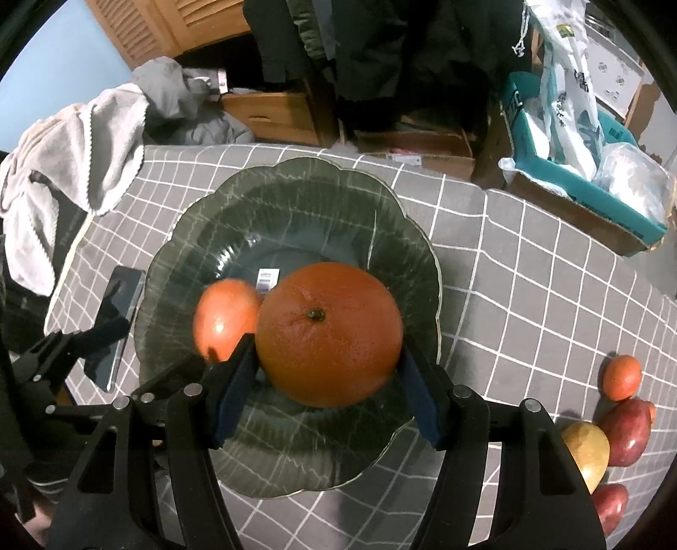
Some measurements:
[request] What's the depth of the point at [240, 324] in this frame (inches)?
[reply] Roughly 6.3 inches.
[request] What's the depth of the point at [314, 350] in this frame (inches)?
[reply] Roughly 3.5 inches.
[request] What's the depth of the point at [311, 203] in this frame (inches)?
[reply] Roughly 7.9 inches.
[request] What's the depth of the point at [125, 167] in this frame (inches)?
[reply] Roughly 12.6 inches.
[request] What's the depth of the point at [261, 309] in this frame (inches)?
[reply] Roughly 4.1 inches.
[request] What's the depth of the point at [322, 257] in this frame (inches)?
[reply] Roughly 8.4 inches.
